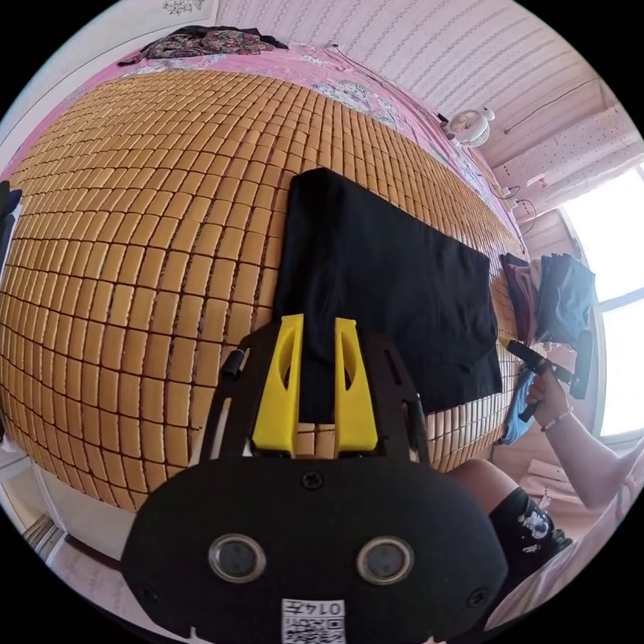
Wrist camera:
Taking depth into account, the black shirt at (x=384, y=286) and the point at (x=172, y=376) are 25.7 cm apart.
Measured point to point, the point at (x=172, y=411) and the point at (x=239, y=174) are 27.5 cm apart.
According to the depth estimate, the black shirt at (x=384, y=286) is 26.2 cm from the camera.
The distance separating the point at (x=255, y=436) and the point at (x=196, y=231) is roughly 20.6 cm.
